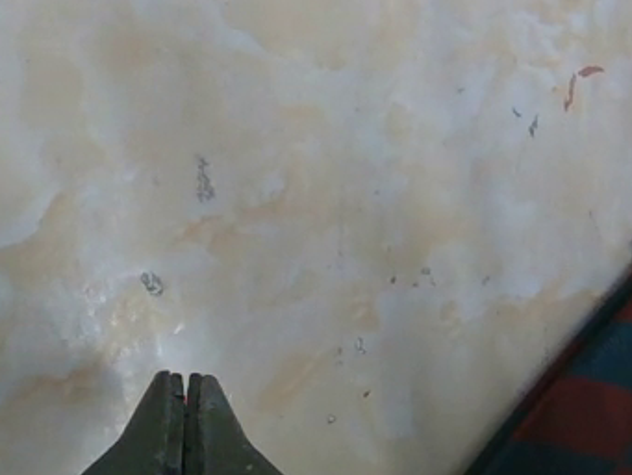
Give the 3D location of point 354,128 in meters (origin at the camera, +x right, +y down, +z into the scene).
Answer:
(0.008, -0.026, 0.201)

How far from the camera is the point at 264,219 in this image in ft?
0.603

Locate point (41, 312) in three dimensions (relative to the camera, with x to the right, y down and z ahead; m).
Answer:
(-0.054, 0.015, 0.151)

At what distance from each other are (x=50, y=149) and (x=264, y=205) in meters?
0.051

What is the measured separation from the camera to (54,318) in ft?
0.500

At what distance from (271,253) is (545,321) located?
3.78 inches

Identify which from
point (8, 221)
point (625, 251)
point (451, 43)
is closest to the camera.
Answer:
point (8, 221)

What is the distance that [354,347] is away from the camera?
0.650 ft

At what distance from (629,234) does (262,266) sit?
5.36 inches

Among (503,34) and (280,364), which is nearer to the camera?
(280,364)

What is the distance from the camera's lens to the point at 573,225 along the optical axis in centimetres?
25.0

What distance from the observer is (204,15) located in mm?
177

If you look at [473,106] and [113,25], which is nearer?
[113,25]

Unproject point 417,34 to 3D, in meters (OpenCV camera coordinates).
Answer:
(0.025, -0.051, 0.215)

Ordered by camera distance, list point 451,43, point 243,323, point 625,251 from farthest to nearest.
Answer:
point 625,251
point 451,43
point 243,323

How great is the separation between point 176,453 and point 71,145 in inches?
3.07

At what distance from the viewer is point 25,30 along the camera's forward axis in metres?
0.152

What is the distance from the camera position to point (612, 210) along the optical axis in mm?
261

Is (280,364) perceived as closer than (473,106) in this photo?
Yes

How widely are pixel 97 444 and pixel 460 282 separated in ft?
0.354

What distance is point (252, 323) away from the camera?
0.181 meters

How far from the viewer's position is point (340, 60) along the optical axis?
199 mm

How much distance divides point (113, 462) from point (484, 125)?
0.525 ft
